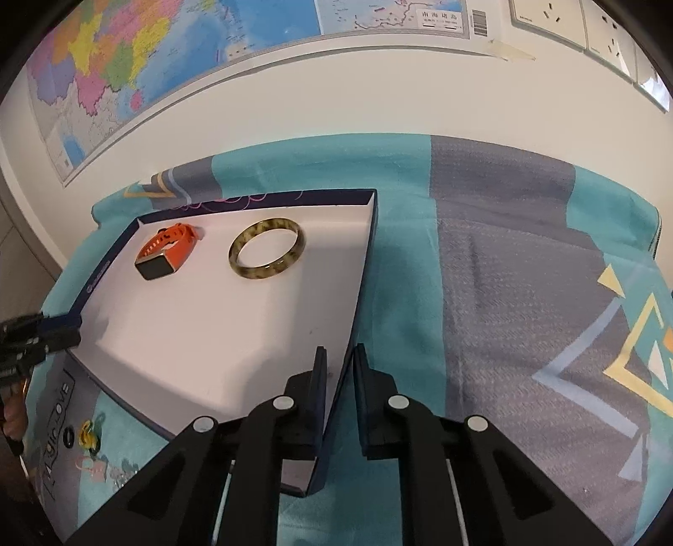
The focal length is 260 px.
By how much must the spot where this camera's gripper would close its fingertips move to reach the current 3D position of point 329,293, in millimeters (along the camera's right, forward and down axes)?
(-6, 33, -35)

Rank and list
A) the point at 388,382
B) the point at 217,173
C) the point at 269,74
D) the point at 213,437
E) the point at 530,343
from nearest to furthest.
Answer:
the point at 213,437, the point at 388,382, the point at 530,343, the point at 269,74, the point at 217,173

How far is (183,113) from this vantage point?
0.227 m

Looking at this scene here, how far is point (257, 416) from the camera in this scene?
0.070 meters

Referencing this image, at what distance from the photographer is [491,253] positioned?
0.157 metres

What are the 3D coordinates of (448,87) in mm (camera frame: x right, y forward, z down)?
(102, 167, -188)

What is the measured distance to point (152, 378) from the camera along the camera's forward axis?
0.459ft

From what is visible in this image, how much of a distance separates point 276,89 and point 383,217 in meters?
0.181

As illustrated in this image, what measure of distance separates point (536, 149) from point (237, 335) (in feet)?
1.061

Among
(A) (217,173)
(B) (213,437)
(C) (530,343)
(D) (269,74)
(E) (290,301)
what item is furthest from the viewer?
(A) (217,173)

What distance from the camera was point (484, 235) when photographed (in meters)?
0.166

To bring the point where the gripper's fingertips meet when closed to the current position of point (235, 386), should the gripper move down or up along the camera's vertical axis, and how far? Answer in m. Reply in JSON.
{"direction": "down", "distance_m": 0.018}

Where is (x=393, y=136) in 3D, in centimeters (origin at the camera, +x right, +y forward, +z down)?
(5.5, 21.5, -15.1)

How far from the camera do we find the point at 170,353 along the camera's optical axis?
15.1cm

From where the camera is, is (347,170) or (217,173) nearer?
(347,170)

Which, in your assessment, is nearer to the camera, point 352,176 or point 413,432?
point 413,432

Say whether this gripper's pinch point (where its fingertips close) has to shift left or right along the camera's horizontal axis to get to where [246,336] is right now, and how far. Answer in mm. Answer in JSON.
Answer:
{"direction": "left", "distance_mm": 57}

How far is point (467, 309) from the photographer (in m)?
0.138

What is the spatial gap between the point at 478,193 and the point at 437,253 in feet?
0.384

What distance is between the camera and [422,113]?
196 millimetres

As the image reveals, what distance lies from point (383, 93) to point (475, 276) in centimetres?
18.8

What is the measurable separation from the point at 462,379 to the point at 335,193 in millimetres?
156

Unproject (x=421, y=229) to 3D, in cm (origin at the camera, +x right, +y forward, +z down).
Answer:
(6.2, 18.0, -4.5)

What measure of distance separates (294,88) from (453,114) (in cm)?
16.0

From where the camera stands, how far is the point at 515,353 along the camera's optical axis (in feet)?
0.375

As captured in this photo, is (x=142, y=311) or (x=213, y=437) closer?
(x=213, y=437)

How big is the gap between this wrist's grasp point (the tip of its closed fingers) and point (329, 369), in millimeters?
8
